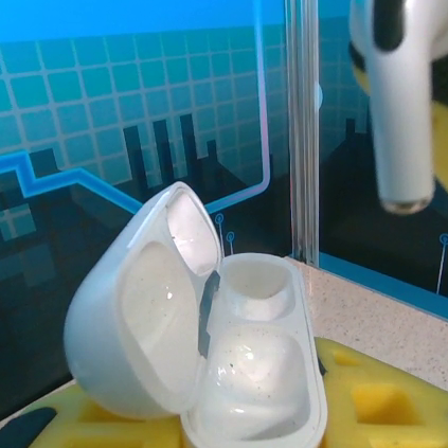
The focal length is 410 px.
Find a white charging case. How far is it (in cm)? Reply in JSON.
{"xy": [190, 334], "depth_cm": 6.9}
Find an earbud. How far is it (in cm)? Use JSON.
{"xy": [416, 11], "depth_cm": 3.9}
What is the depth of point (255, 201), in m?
0.70
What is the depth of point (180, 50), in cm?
53.7
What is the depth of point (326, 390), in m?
0.07
